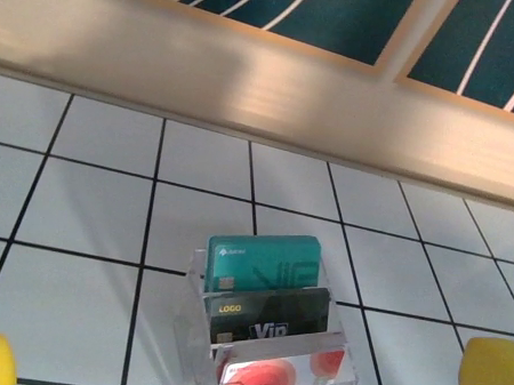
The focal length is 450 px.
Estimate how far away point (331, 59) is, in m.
0.497
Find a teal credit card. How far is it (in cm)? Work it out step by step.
Pixel: (243, 263)
Edge pixels: (262, 235), (262, 289)
Size in the image = 289 − 235 = 54 px
Actual size ≈ 3.8 cm
Depth = focal length × actual size ÷ size in the image = 450 × 3.8 ÷ 54 = 31.7 cm
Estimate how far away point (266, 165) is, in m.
0.503
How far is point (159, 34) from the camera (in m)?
0.475
